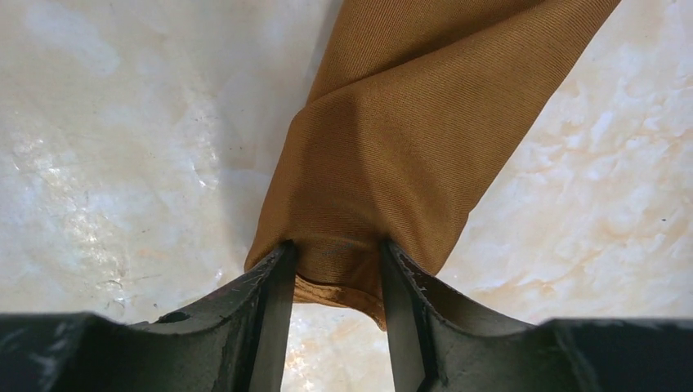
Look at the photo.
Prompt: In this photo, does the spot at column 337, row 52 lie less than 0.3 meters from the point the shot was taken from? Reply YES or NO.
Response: YES

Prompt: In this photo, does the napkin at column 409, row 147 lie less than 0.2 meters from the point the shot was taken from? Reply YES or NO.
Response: YES

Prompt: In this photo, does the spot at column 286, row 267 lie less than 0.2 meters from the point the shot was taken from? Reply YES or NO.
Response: YES

